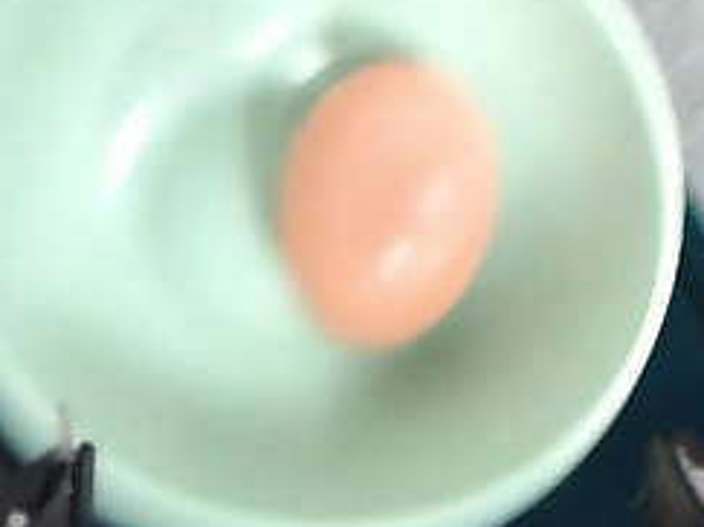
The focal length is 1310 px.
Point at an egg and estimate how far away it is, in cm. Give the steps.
Location: (389, 192)
Edge pixels: (389, 62), (389, 346)
Size in the image = 346 - 62 = 284 px
Real size ≈ 6.1 cm
Distance = focal length × real size / size in the image = 1310 × 6.1 / 284 = 28.1 cm
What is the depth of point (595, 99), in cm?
25.9
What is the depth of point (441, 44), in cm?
28.1
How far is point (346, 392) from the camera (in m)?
0.278
